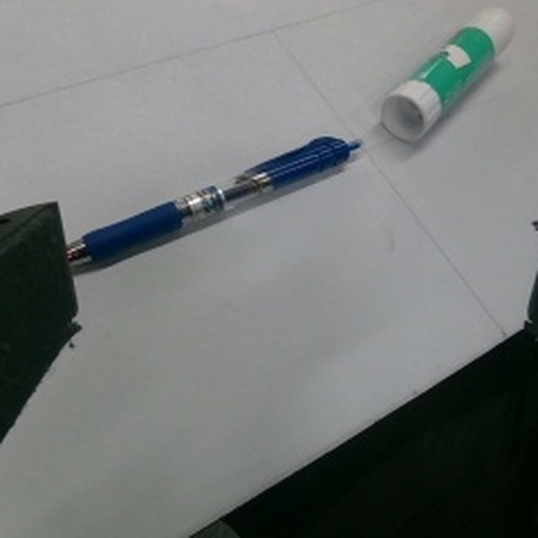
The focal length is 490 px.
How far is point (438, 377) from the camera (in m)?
0.192
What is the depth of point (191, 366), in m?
0.180
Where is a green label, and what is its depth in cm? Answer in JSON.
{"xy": [456, 66], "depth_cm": 23.8}
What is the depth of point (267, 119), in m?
0.239
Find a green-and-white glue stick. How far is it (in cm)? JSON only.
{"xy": [424, 95], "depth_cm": 22.6}
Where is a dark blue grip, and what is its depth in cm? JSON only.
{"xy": [119, 238], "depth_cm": 19.1}
